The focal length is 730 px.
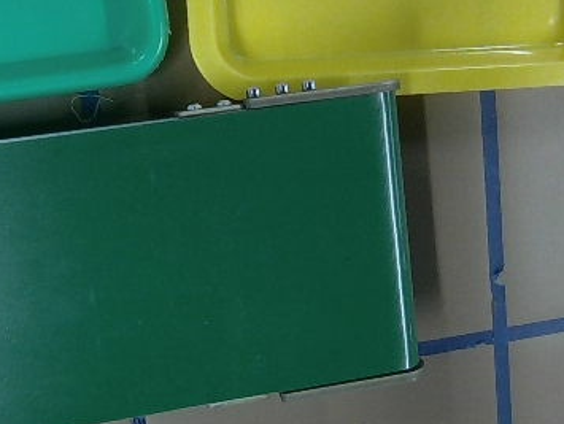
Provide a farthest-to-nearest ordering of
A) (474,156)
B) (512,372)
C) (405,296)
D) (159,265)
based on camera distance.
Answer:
1. (512,372)
2. (474,156)
3. (405,296)
4. (159,265)

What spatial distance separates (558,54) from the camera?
1.461 ft

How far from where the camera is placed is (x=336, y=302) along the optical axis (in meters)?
0.39

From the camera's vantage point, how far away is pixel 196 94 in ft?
1.40

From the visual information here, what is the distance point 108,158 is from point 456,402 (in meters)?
0.28

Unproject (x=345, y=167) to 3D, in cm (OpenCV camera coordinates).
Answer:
(3.2, -2.3, 37.8)

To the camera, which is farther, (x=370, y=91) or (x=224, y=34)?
(x=224, y=34)

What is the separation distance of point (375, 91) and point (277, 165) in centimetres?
6.3

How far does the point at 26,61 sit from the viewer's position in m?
0.40

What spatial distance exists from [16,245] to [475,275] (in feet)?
0.93

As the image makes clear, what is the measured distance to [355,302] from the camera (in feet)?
1.28

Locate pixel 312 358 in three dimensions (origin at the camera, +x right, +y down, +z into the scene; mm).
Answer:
(16, 77, 389)

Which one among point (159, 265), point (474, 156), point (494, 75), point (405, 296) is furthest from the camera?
point (474, 156)

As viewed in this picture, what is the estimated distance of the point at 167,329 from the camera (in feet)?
1.22

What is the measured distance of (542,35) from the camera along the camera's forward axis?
456mm

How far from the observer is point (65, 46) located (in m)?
0.41

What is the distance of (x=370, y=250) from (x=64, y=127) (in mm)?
186

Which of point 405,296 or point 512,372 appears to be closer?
point 405,296

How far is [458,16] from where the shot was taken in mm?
444

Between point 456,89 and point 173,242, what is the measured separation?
7.27 inches

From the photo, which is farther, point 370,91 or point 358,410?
point 358,410

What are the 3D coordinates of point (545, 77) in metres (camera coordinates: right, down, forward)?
(0.152, -0.078, 0.431)
